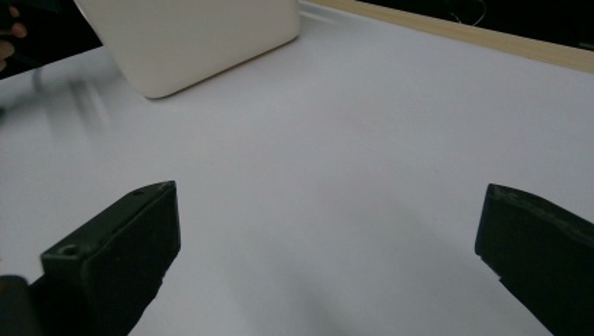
Prompt: Which has the larger depth value, the point at column 187, row 195 or the point at column 42, row 88?
Response: the point at column 42, row 88

Prompt: Locate the bin and estimate the distance from the camera (m).
Response: column 195, row 42, 0.35 meters

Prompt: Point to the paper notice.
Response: I can't tell, because I don't see any paper notice.

